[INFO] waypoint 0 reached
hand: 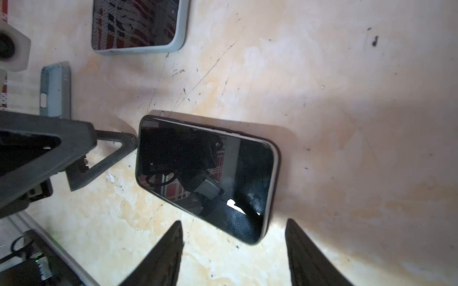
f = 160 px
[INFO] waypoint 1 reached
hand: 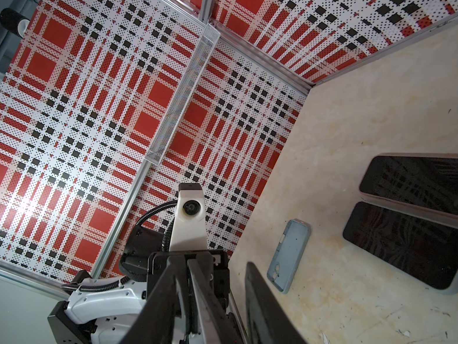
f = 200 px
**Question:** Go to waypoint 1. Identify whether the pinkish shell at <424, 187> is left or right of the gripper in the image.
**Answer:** Right

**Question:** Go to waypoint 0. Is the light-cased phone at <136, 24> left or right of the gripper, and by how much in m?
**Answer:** 0.097 m to the left

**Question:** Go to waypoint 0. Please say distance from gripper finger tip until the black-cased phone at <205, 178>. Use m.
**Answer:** 0.050 m

